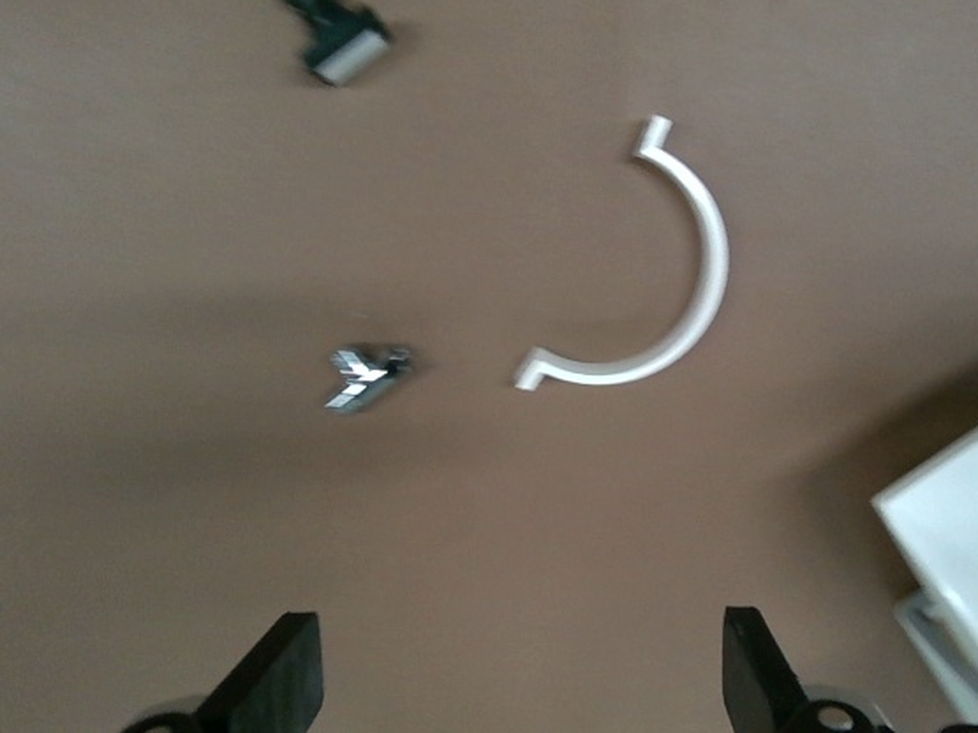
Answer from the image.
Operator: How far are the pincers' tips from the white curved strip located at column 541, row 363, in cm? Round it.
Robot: 30 cm.
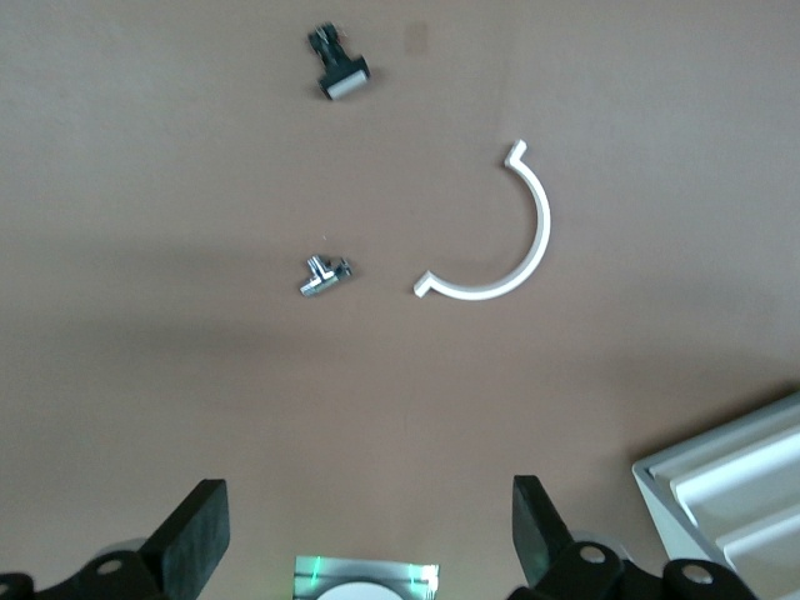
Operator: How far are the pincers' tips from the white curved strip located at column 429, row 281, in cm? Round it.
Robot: 38 cm.
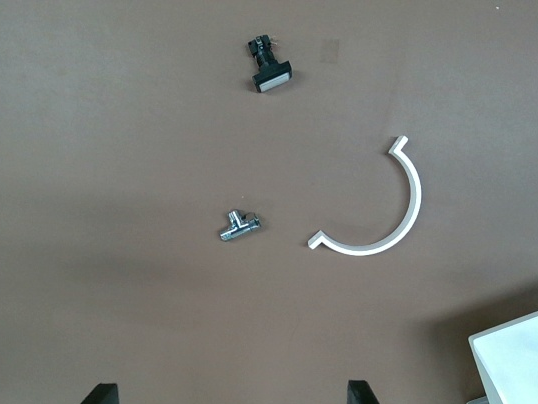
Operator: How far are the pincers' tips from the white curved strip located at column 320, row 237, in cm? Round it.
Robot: 39 cm.
